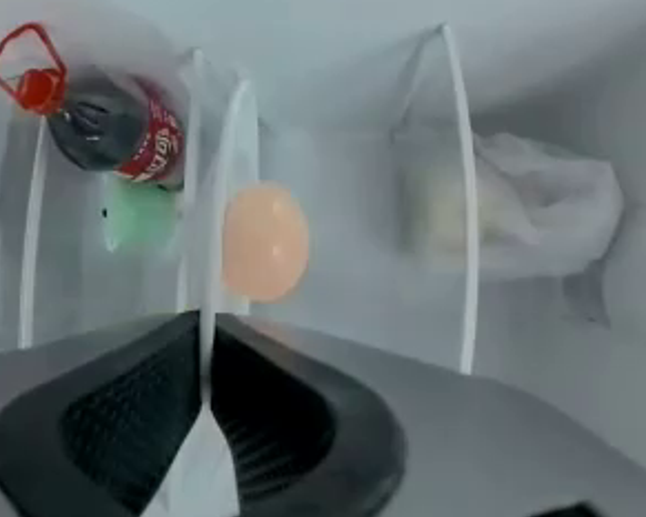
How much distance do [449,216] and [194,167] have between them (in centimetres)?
25.3

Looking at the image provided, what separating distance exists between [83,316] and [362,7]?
1.932 ft

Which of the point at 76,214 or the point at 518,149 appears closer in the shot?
the point at 518,149

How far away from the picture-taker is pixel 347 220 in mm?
515

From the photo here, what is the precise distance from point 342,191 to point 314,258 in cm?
10.9

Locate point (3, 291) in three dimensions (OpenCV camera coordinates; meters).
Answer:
(-0.310, 0.058, 0.249)

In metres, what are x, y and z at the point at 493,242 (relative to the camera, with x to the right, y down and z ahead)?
(0.171, -0.009, 0.344)

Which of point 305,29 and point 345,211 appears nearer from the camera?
point 305,29

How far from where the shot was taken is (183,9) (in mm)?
176

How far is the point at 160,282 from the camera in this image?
1.618 feet

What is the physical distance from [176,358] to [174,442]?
0.111ft

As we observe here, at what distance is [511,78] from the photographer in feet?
1.036

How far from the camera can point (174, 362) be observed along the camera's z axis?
3.72 inches

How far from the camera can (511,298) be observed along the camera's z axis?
497mm

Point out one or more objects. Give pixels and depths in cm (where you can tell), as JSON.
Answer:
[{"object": "plate", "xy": [218, 194]}, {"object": "egg", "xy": [265, 236]}, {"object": "white bag", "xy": [522, 203], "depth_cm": 33.0}]

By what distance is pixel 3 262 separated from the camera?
245 millimetres

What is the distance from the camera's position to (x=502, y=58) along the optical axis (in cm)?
27.4

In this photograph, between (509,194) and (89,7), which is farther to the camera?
(509,194)
